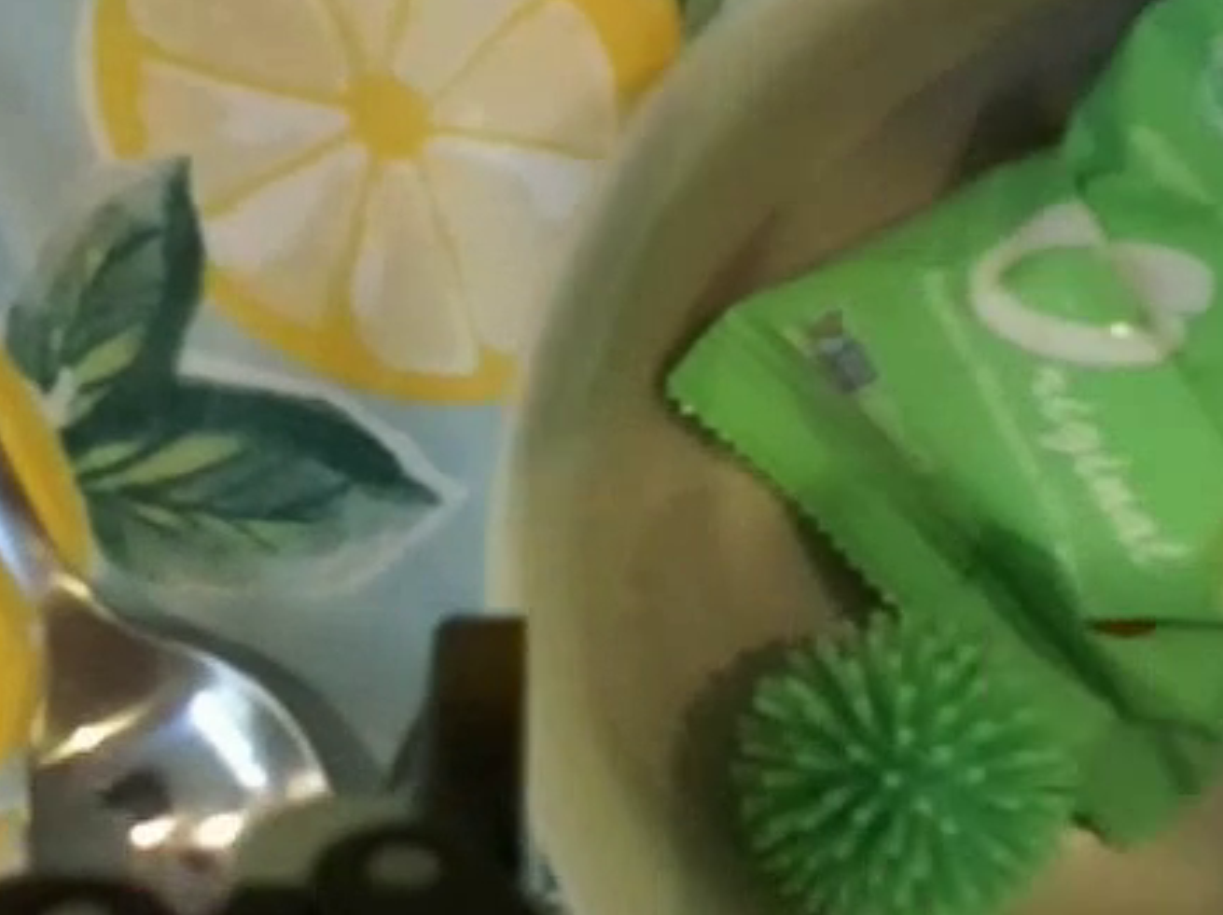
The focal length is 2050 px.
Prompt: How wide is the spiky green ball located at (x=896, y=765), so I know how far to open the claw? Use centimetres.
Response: 4.0 centimetres

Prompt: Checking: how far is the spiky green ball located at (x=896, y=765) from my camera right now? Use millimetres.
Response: 244 millimetres

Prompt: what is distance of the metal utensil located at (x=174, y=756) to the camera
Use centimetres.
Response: 24.5 centimetres

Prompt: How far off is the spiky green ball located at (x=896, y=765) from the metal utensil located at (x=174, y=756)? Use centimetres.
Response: 8.6 centimetres

